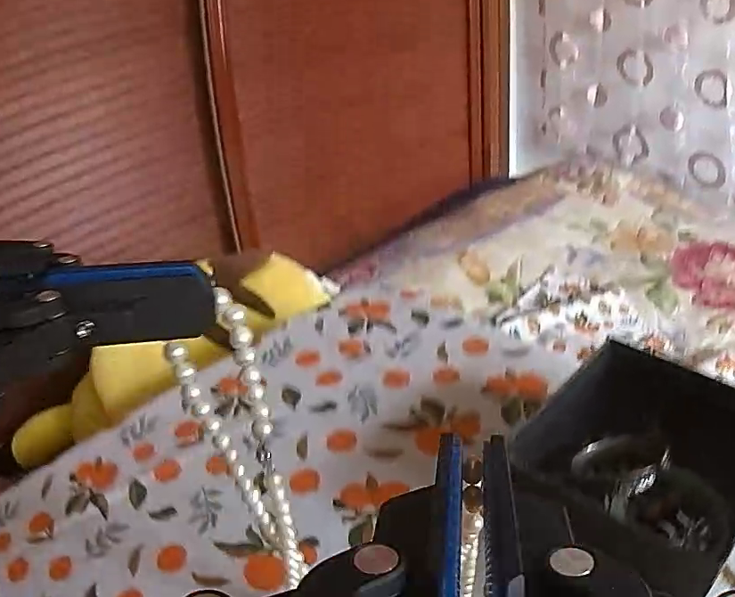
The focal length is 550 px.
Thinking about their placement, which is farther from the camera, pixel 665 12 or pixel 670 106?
pixel 670 106

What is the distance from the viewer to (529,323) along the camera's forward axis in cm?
86.3

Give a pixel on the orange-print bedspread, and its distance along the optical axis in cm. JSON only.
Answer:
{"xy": [137, 519], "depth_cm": 32.3}

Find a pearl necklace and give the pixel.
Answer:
[257,410]

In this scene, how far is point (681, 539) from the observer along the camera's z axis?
0.231 metres

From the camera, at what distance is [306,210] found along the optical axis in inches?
42.65

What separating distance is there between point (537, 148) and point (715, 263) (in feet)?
4.689

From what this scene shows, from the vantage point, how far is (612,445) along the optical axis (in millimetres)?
295

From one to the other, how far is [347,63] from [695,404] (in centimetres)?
94.9

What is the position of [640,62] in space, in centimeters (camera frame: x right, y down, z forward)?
(100.5, -92.7, 178.1)

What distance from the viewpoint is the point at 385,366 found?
428 millimetres

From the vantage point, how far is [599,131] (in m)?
2.039

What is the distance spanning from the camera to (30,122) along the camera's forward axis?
0.694 meters

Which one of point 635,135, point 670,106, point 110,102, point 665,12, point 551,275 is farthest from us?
point 635,135

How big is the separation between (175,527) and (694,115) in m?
2.091

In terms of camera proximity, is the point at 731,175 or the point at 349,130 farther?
the point at 731,175

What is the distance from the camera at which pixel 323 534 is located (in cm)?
30.0

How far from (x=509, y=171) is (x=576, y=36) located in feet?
2.390

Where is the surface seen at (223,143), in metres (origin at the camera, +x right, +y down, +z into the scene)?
(-0.256, -0.264, 0.905)
